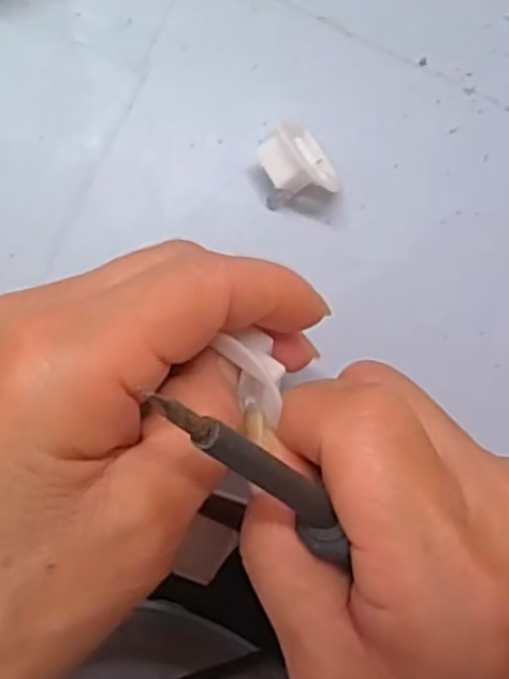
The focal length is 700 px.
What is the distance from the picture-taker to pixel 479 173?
0.257m

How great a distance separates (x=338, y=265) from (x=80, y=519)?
140 mm

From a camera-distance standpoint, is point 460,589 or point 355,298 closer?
point 460,589

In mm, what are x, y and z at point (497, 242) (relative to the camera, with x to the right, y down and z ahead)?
(89, -37, 258)

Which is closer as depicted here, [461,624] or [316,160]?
[461,624]

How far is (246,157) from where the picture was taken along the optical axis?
0.807 feet

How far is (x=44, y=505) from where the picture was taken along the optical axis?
0.139 m

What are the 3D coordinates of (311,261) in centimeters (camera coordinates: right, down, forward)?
(2.0, -2.9, 24.8)

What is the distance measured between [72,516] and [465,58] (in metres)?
0.215

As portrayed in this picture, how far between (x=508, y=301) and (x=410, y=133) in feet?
0.231

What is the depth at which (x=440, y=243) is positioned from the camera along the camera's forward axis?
255mm

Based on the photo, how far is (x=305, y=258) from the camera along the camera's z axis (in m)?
0.247

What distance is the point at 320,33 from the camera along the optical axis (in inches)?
9.80

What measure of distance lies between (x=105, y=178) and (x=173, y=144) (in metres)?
0.027

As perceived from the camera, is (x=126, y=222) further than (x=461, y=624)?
Yes

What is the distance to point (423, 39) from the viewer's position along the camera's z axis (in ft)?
0.832

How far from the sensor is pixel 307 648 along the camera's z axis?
0.168 meters

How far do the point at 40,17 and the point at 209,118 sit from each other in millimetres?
70

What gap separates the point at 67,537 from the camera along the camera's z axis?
140 mm

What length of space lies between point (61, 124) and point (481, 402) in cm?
17.7

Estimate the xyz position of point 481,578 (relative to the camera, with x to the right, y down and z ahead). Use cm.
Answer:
(4.3, 4.4, 14.2)
